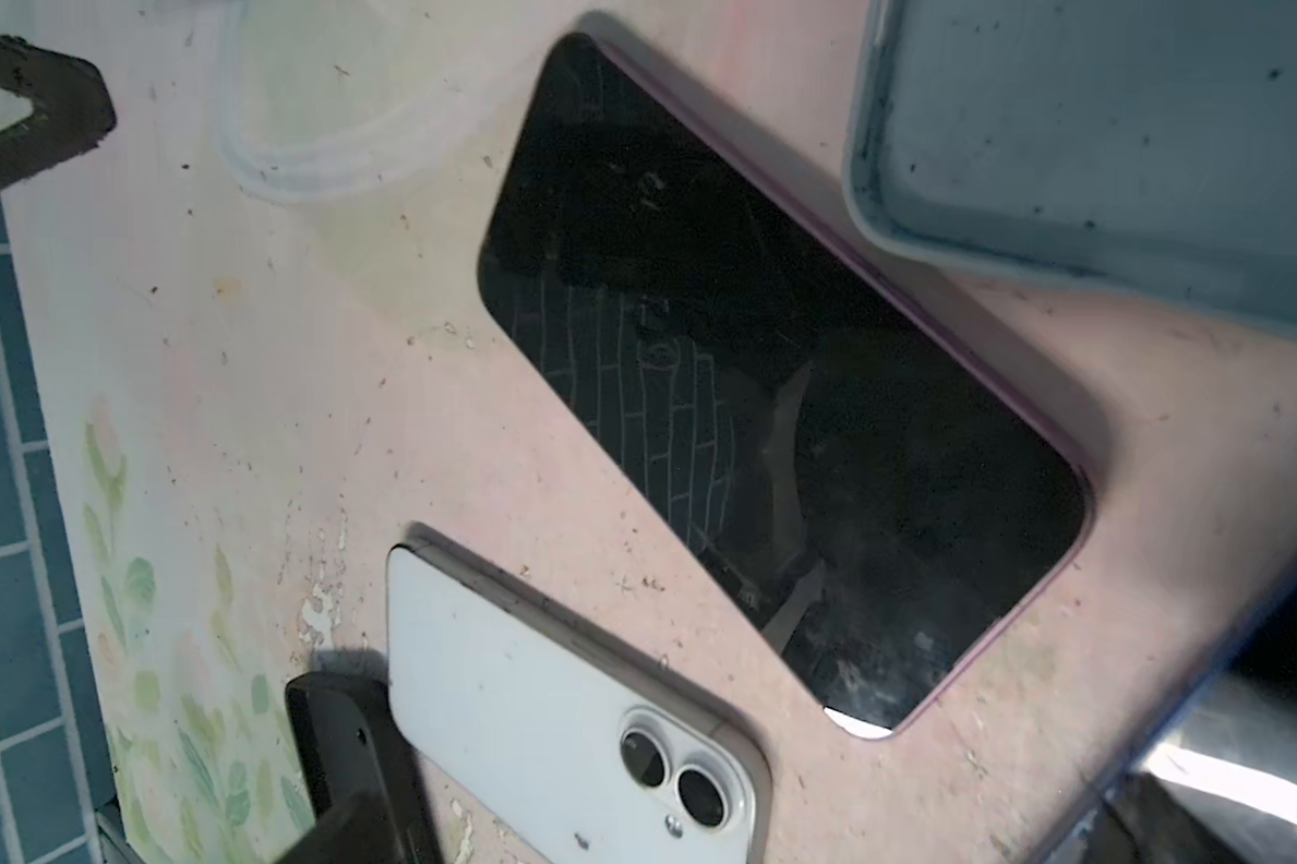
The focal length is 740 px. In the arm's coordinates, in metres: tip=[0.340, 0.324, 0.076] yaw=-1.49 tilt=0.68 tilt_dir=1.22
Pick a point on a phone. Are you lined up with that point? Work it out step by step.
Phone: at (593, 757)
Where the gripper would land if lowered vertically: (915, 628)
Gap right in the image ≈ -0.089 m
Gap up in the image ≈ -0.062 m
Image right, in the arm's axes = (cos(yaw), sin(yaw)) = (cos(-1.49), sin(-1.49)) = (0.081, -0.997)
Image up, in the arm's axes = (-sin(yaw), cos(yaw)) = (0.997, 0.081)
Move = gap right · image right + gap up · image up = -0.089 · (0.081, -0.997) + (-0.062) · (0.997, 0.081) = (-0.069, 0.084) m
Goal = tip + move = (0.340, 0.324) + (-0.069, 0.084) = (0.271, 0.408) m
Distance to move = √((-0.069)² + 0.084²) = 0.109 m
Lined up (within 0.02 m)? 0.109 ≥ 0.02, so no
